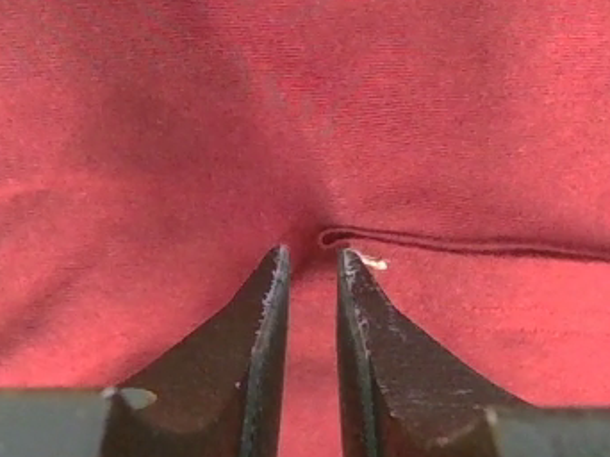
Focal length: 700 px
depth from camera for the point at (605, 338)
Answer: 0.189 m.
From where this photo was taken, how far away is the point at (79, 281)?
Answer: 0.166 m.
Distance to the point at (464, 108) exceeds distance to the point at (387, 377) by how much?
Answer: 0.069 m.
quick check: the point at (213, 361) or the point at (548, 390) closer to cam?
Answer: The point at (213, 361).
The point at (45, 74) — depth?
Answer: 0.142 m.
In three-dimensional space, how far apart are the point at (213, 361) and the point at (79, 281)?
Answer: 0.087 m.
Find the real distance, not the image one, between the point at (45, 74) and the point at (387, 377).
Answer: 0.099 m.
